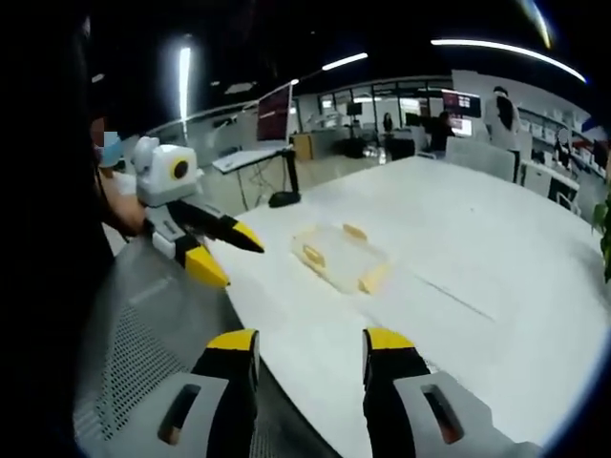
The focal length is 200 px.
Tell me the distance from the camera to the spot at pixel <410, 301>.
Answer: Approximately 0.25 meters.
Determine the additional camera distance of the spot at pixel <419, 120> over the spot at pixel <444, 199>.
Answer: Approximately 2.96 meters.
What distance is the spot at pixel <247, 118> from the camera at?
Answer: Approximately 4.85 meters.
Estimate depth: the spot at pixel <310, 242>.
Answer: Approximately 0.40 meters.
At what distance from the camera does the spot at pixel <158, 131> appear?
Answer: Approximately 3.79 meters.
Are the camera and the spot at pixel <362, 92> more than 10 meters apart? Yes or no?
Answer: No.
